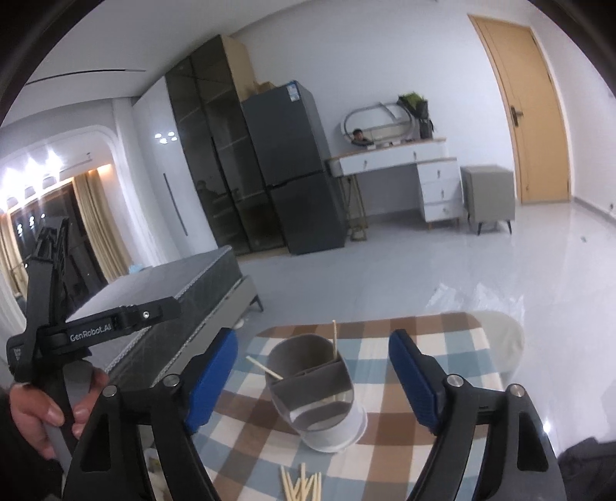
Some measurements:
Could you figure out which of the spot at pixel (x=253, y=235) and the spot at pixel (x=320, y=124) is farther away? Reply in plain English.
Between the spot at pixel (x=253, y=235) and the spot at pixel (x=320, y=124), the object deeper in the scene is the spot at pixel (x=253, y=235).
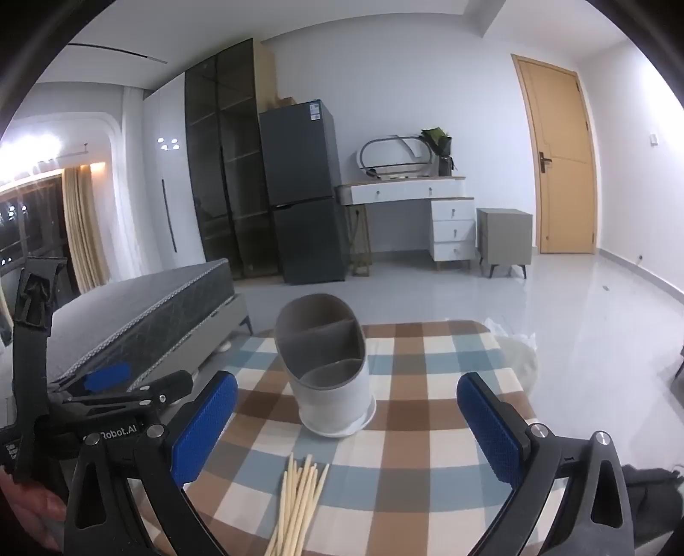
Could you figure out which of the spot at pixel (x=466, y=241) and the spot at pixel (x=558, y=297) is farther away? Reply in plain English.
Between the spot at pixel (x=466, y=241) and the spot at pixel (x=558, y=297), the object deeper in the scene is the spot at pixel (x=466, y=241).
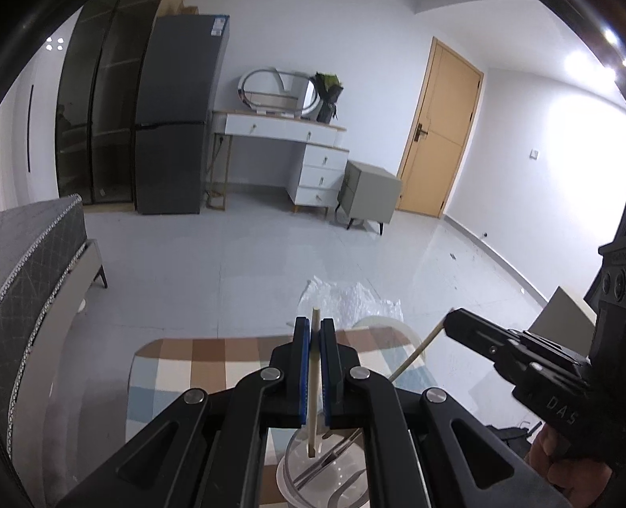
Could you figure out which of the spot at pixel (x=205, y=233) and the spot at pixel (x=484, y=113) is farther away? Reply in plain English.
Between the spot at pixel (x=205, y=233) and the spot at pixel (x=484, y=113), the object deeper in the scene is the spot at pixel (x=484, y=113).
